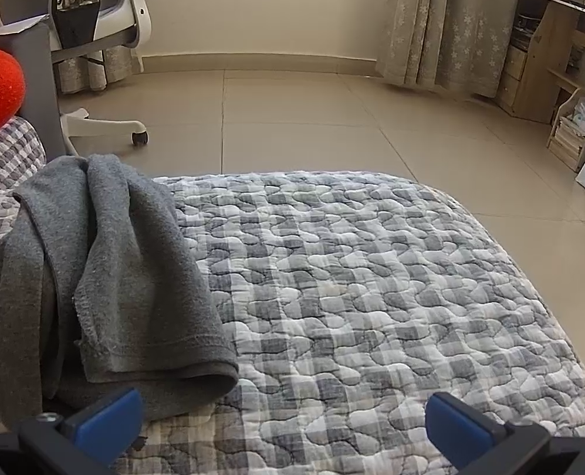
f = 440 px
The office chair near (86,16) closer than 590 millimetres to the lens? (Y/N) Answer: N
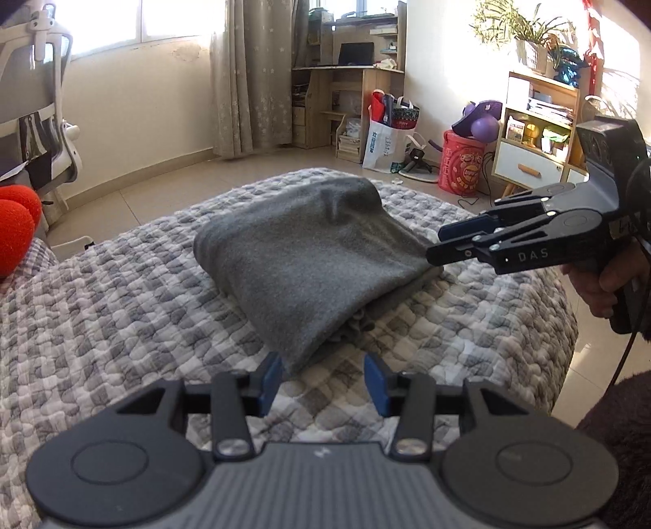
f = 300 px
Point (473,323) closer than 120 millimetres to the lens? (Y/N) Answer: N
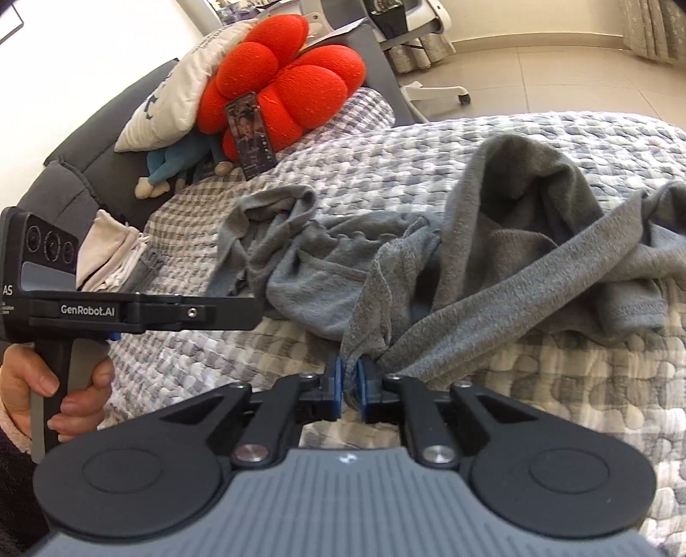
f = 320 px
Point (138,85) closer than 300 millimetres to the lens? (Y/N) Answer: N
